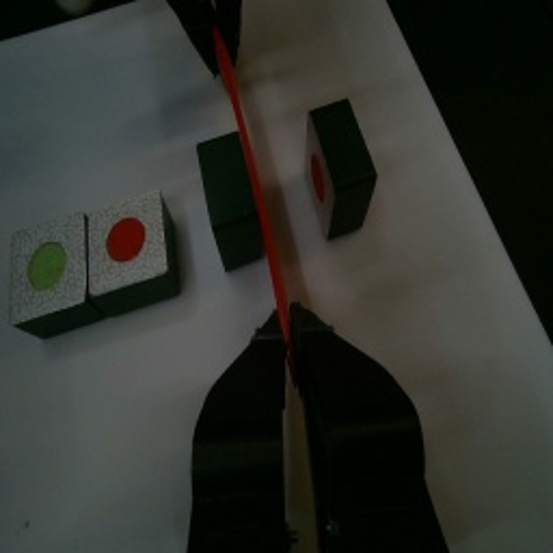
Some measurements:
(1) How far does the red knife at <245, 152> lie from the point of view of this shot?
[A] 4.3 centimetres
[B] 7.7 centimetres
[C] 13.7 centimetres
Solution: C
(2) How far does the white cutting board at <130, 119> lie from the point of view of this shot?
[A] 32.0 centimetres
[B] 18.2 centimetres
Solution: B
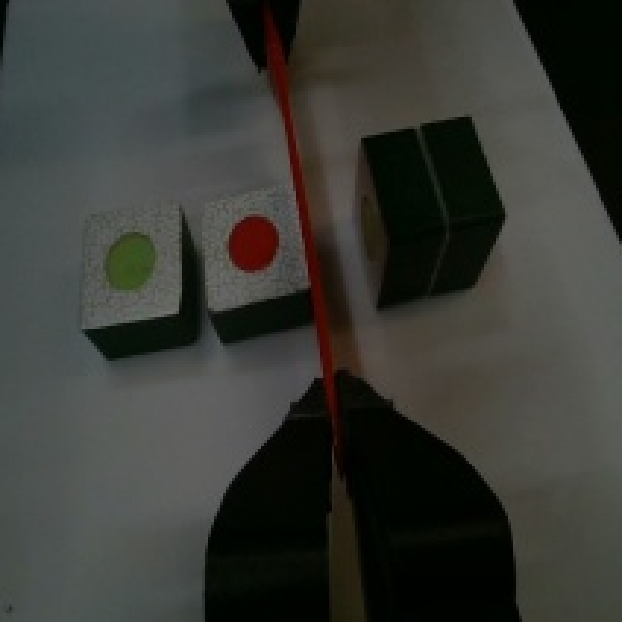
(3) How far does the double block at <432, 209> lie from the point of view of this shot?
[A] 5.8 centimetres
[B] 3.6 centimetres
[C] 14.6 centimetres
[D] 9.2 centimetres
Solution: C
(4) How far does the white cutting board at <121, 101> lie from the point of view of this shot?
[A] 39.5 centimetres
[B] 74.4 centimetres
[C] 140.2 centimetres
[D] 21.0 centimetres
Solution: D
